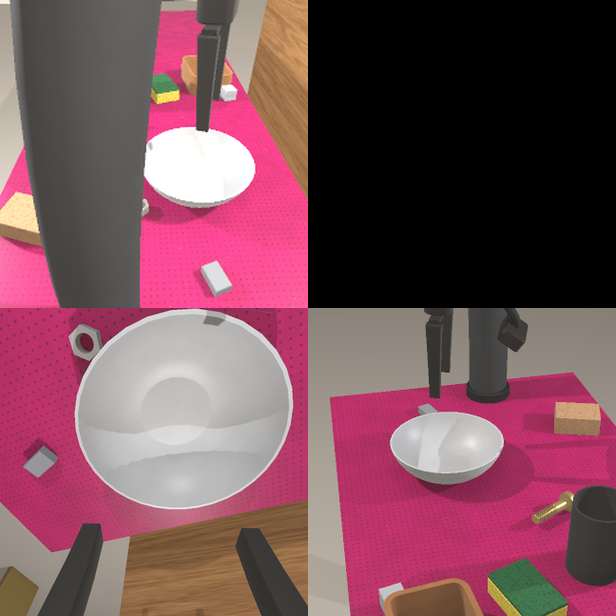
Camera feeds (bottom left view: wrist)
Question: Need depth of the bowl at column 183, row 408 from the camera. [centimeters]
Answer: 24.1 centimeters or so.

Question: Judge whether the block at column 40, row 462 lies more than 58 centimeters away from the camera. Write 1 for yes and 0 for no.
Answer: 0

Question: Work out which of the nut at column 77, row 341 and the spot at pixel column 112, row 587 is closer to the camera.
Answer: The nut at column 77, row 341.

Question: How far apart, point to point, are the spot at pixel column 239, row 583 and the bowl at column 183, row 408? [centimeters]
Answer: They're about 51.6 centimeters apart.

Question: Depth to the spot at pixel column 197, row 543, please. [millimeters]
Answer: 689 millimeters or so.

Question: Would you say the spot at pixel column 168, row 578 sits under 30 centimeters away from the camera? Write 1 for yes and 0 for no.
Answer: 0

